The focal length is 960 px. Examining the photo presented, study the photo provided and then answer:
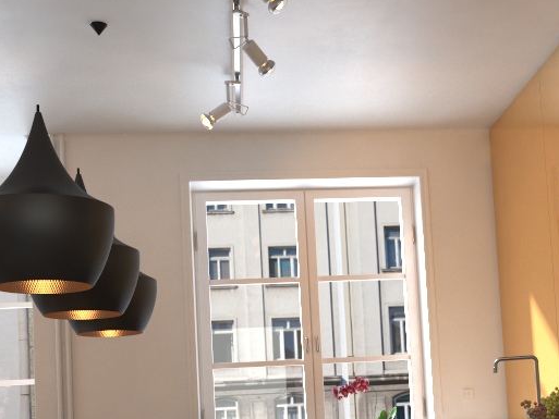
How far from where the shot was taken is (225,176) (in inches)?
239

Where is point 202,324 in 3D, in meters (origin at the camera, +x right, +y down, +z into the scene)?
(-0.49, 0.73, 6.09)

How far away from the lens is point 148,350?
229 inches

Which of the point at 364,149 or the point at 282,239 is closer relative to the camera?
the point at 364,149

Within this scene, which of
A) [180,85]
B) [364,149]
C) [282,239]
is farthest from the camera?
[282,239]

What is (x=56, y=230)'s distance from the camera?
8.92 ft

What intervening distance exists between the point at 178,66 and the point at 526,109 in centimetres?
191

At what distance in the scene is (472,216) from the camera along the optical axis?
608cm

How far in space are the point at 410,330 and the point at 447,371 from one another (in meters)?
0.41

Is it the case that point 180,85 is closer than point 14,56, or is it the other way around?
point 14,56

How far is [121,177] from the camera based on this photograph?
604 cm

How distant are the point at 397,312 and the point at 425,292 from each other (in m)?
48.4

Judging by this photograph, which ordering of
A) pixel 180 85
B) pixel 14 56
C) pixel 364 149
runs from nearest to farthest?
1. pixel 14 56
2. pixel 180 85
3. pixel 364 149

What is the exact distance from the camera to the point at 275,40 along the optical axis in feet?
15.5

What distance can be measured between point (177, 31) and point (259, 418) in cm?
5228

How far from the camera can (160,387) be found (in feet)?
18.9

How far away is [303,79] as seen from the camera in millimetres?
5256

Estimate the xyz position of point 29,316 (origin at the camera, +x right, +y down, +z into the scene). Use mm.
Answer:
(-14962, 6511, 59555)

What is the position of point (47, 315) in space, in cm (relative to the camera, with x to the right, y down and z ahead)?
(-84, 39, 359)

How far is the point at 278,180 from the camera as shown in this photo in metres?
6.08

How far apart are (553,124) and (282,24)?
148 cm

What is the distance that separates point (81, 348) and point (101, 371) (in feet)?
0.60
